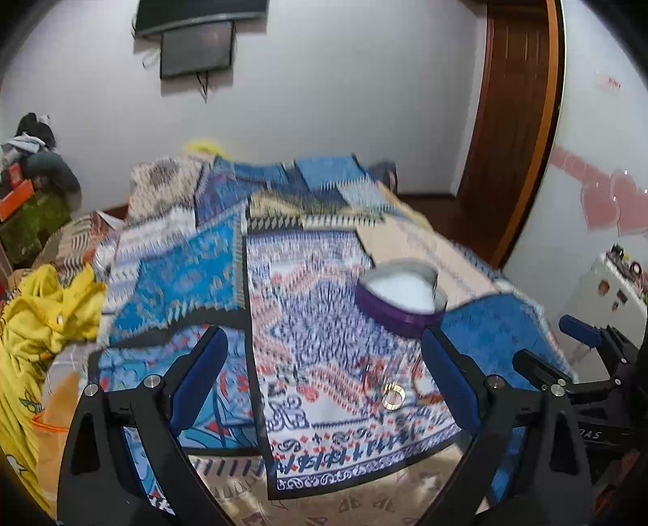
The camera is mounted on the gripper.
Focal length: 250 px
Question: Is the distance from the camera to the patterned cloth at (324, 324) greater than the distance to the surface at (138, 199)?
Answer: Nope

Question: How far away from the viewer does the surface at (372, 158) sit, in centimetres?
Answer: Around 162.2 cm.

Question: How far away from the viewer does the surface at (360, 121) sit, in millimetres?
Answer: I'd estimate 1418 mm.

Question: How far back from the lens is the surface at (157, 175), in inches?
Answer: Looks like 19.9 in.

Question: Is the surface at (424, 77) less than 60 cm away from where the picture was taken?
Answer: Nope

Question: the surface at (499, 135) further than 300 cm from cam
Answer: Nope

